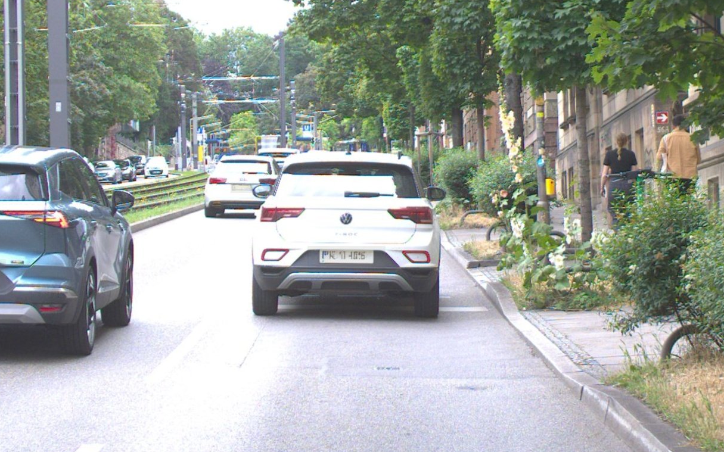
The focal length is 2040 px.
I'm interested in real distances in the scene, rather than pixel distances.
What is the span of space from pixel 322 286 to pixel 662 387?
700cm

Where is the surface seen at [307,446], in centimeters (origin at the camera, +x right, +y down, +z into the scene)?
(-28, 116, 1081)

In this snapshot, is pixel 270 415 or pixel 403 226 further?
pixel 403 226

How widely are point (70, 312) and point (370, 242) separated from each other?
4.62 metres

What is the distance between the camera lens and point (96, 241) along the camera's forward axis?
1472cm

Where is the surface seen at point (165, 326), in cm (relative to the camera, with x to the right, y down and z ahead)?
(-176, 89, 1829)

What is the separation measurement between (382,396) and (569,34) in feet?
27.1

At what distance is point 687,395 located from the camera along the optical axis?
1108 centimetres

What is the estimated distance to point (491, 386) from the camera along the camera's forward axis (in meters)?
13.8

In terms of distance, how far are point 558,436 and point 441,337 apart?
20.1 ft

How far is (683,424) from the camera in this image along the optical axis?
10340 mm

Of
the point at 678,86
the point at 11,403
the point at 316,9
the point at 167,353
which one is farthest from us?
the point at 316,9

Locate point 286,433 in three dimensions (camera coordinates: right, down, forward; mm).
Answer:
(-420, 1144, 11386)

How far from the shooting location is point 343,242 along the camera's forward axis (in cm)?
1818

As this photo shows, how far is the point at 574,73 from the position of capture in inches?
801

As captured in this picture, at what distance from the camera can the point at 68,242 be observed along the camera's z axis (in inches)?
557

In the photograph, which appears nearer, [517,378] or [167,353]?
[517,378]

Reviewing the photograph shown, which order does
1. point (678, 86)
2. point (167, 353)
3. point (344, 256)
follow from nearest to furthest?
point (678, 86)
point (167, 353)
point (344, 256)

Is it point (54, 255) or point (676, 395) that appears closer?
point (676, 395)

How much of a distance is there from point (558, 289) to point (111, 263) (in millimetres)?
5507

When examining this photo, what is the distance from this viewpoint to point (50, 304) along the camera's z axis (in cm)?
1405

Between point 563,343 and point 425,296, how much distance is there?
8.30ft

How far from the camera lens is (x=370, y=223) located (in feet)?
59.5
